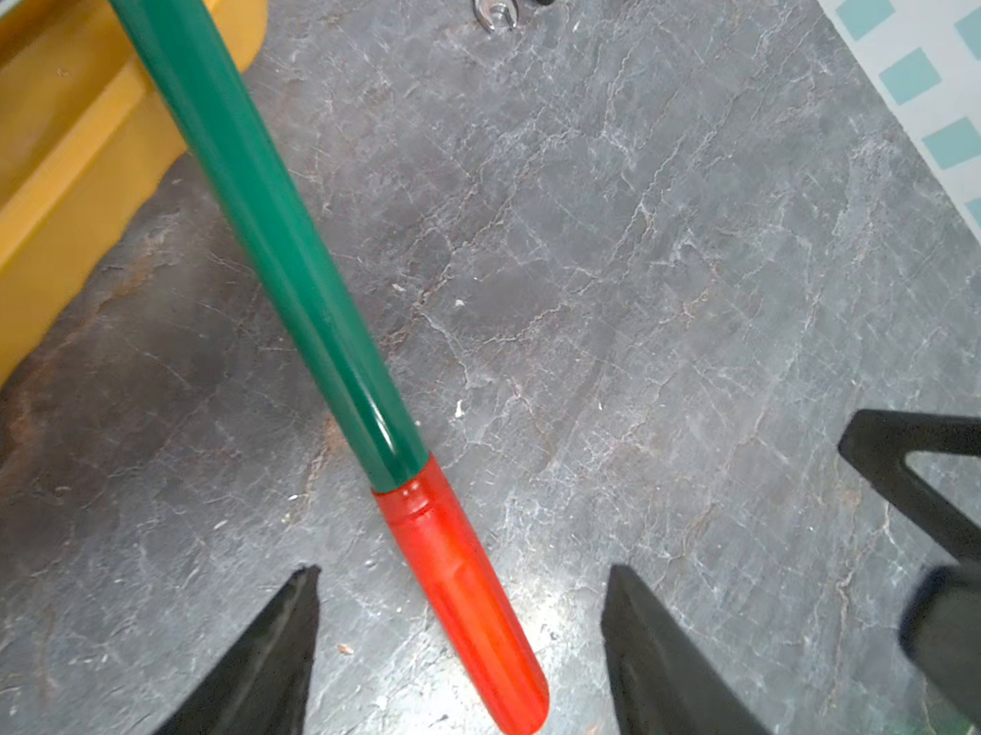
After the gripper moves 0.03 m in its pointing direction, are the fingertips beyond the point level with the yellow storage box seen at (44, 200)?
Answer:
No.
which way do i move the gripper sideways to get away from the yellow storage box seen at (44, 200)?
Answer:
right
